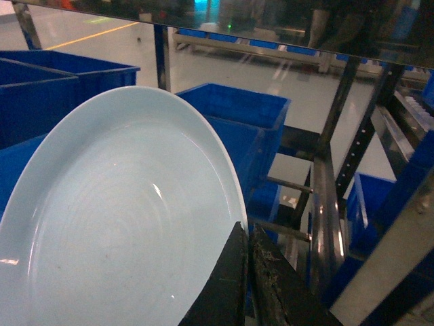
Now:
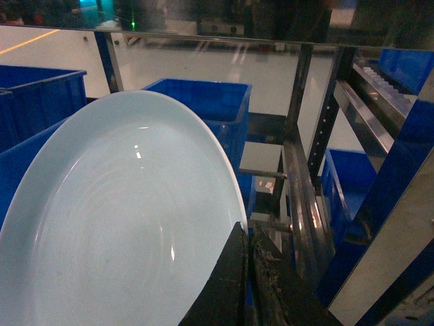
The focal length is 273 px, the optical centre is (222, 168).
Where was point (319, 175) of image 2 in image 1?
[344, 198]
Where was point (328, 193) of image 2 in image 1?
[352, 217]
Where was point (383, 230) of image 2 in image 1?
[396, 225]
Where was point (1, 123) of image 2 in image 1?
[65, 103]
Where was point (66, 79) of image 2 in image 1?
[121, 72]
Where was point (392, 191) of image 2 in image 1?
[408, 190]
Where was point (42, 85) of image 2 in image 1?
[102, 74]
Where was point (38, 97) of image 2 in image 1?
[97, 85]
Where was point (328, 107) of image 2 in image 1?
[364, 130]
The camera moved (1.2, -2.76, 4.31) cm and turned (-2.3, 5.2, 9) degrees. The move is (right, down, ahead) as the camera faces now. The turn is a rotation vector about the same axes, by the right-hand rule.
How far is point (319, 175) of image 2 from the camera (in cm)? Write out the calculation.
In image 1: (344, 198)
Lens distortion: small
With the camera's turn undone = (344, 198) rotated by (2.3, -5.2, -9) degrees = (317, 169)
Parallax in y = 169 - 175 = -6 px, too small to triangulate
Depth by eye ≈ 122.9 cm
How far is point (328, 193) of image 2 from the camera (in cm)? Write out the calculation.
In image 1: (352, 217)
Lens distortion: small
With the camera's turn undone = (352, 217) rotated by (2.3, -5.2, -9) degrees = (327, 186)
Parallax in y = 186 - 193 = -7 px, too small to triangulate
Depth by eye ≈ 109.7 cm
